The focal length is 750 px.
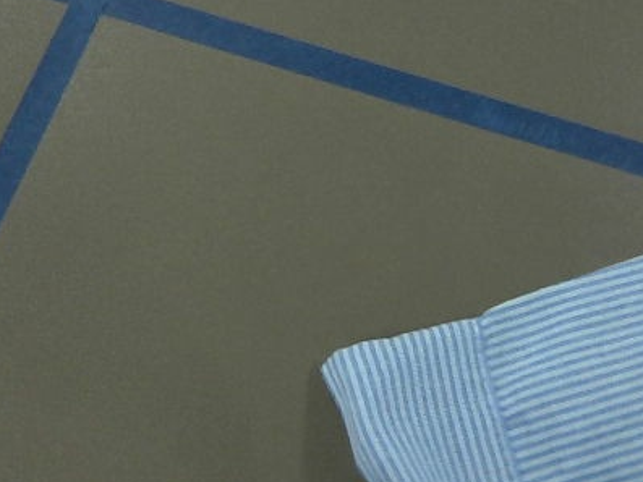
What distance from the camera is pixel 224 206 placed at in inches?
7.85

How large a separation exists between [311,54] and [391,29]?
0.024 meters

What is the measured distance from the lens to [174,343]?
0.623 feet

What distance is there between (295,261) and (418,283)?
0.106 feet

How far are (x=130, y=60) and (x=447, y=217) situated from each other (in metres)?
0.099

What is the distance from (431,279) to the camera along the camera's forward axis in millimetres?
194

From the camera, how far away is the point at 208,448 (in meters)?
0.184

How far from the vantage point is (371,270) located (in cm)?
19.5

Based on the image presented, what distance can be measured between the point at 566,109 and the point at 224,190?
97 mm

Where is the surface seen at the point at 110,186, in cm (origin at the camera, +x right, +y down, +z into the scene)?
(-5.6, -1.4, 20.1)

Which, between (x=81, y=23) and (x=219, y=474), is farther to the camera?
(x=81, y=23)

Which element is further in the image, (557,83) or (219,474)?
(557,83)

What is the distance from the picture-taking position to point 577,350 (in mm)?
187

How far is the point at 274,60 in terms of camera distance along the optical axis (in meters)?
0.211

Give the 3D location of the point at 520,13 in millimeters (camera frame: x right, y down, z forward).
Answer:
(58, -67, 215)

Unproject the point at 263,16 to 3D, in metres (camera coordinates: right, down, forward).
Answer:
(-0.017, -0.065, 0.215)

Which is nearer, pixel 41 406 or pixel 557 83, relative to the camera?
pixel 41 406

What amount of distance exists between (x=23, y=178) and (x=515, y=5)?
14.6 cm

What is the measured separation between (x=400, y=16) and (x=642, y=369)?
0.116 m

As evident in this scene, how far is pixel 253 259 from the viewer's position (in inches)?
7.70

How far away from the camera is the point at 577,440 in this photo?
7.12 inches
